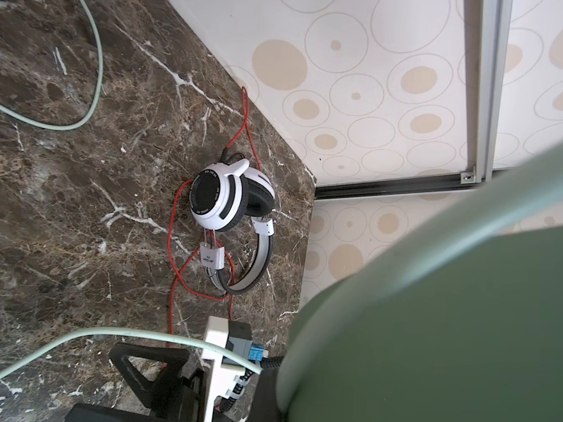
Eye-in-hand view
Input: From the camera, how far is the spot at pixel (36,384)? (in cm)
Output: 28.5 centimetres
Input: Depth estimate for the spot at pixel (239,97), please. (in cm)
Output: 57.8 centimetres
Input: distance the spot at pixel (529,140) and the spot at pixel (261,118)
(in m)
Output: 0.552 metres
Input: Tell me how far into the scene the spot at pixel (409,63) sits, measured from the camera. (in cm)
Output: 47.1 centimetres
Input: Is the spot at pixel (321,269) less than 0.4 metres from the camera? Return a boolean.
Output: false
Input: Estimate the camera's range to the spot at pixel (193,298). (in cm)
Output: 45.7 centimetres
